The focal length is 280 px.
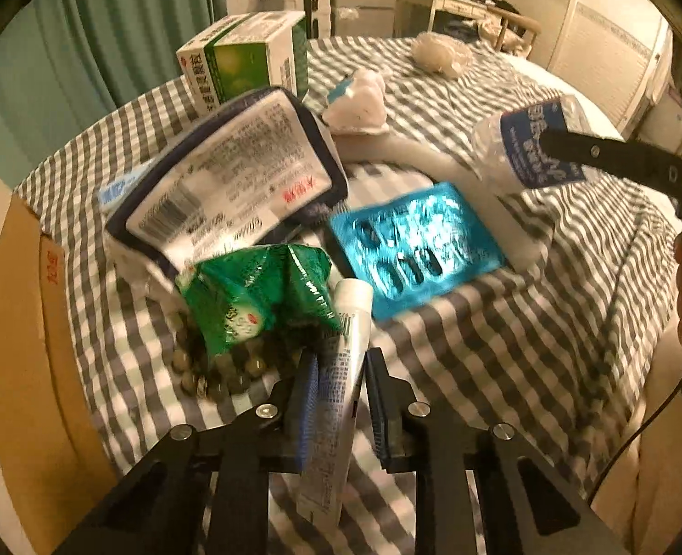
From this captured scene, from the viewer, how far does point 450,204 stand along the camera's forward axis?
0.567 ft

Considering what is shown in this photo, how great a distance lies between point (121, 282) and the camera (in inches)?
5.47

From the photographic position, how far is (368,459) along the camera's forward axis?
109 mm

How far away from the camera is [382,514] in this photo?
0.095 m

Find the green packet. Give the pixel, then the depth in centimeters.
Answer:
[259, 293], 10.6 centimeters

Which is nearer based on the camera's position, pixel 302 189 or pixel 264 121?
pixel 264 121

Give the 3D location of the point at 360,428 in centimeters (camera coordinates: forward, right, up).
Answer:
(11.7, 0.9, -6.9)

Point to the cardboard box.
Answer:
(25, 339)

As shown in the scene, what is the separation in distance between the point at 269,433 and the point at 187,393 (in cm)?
7.3

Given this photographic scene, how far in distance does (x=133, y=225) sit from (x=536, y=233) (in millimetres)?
239

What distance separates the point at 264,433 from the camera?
0.068 metres

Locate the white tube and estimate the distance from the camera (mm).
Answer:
[339, 399], 101 mm

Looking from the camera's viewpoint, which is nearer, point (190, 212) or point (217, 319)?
point (217, 319)

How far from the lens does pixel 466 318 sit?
141mm

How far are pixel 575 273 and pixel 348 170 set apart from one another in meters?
0.188

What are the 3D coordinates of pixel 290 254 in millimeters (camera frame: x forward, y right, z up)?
(108, -19, 9)

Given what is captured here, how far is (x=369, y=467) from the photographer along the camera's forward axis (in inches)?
4.22

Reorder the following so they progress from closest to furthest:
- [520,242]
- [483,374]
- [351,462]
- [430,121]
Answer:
[351,462], [483,374], [520,242], [430,121]

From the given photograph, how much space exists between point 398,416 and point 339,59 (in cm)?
36.2

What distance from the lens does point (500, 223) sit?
16.5 centimetres
